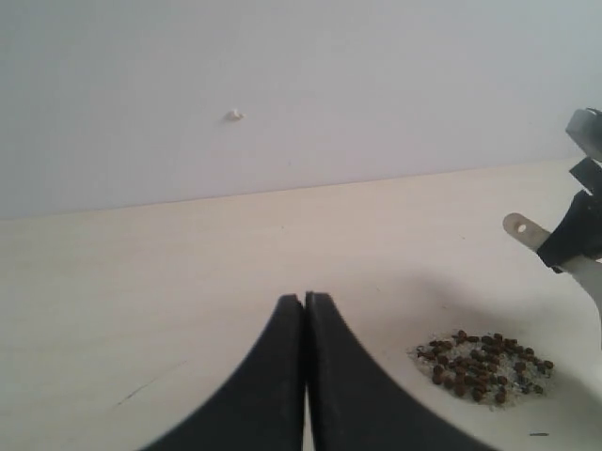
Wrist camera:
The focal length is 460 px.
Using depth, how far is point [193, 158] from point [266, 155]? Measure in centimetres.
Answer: 10.8
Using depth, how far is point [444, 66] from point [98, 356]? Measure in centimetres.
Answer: 61.3
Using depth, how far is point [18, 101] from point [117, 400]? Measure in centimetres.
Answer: 39.1
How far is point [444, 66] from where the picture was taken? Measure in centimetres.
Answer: 71.8
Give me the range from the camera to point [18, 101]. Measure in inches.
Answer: 22.0
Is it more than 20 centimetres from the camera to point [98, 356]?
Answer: Yes
